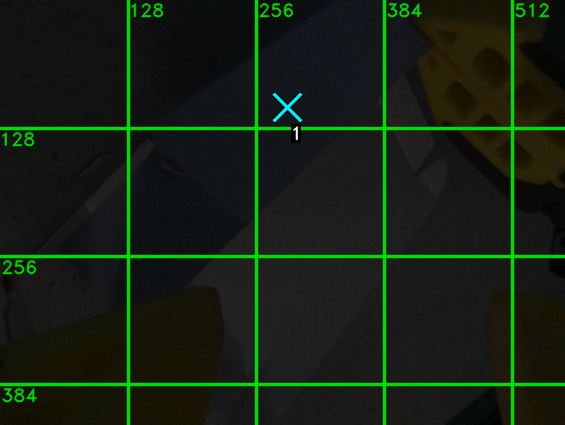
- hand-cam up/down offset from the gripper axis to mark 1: 2.9 cm up
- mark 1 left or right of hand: Left
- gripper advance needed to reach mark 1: 3.6 cm
